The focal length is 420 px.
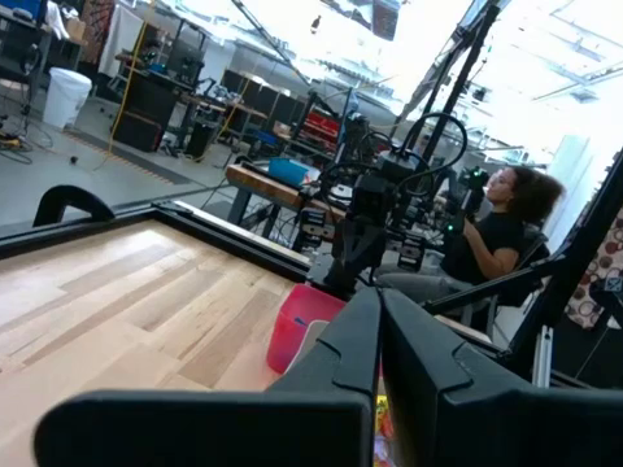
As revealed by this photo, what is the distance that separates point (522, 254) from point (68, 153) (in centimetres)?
404.7

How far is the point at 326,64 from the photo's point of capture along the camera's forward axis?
503.0 cm

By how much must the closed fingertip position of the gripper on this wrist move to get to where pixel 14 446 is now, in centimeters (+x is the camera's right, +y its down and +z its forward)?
(-21.0, 11.8, 17.6)

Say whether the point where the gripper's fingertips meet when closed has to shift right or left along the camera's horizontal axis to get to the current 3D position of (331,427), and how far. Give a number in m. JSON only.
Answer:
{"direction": "left", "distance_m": 0.017}

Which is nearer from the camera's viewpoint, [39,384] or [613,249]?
[39,384]

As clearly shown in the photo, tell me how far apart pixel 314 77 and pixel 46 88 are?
9.806 ft

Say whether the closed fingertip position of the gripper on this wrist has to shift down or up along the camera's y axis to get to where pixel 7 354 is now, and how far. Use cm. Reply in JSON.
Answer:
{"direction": "down", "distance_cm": 7.8}

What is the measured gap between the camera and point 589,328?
2.950 meters

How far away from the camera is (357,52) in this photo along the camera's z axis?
4.898 m

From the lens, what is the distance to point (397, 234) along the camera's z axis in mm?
582

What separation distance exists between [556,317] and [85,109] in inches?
233.23

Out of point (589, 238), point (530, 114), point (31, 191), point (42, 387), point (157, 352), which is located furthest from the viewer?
point (530, 114)

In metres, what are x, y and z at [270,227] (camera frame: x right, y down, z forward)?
(-0.274, -0.039, 2.919)

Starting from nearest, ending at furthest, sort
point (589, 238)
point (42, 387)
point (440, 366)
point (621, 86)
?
point (440, 366) < point (42, 387) < point (589, 238) < point (621, 86)

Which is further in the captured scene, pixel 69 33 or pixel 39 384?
pixel 69 33

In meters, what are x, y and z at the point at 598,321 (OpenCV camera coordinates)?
(2.083, 0.636, 2.868)

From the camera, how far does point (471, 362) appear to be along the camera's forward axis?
0.212ft

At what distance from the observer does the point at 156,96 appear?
5244mm

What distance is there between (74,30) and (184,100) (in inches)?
51.26

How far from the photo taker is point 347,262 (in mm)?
535

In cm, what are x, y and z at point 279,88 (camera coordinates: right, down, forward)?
(-38.6, -180.3, 529.7)

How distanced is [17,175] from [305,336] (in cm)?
349.4

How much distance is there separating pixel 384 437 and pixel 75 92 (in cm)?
540.3

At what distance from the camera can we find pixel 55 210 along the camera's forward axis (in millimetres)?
642

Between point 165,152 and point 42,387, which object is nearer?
point 42,387

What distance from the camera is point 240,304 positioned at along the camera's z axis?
0.605m

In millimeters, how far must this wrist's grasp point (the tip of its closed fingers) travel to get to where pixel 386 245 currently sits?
478
